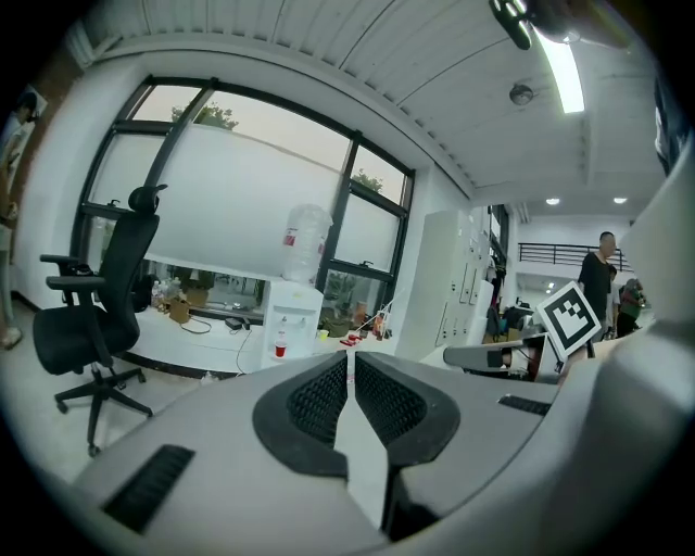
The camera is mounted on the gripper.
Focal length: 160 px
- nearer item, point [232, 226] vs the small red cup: the small red cup
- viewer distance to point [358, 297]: 192 centimetres
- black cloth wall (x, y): black cloth wall not found
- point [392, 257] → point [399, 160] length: 137 centimetres
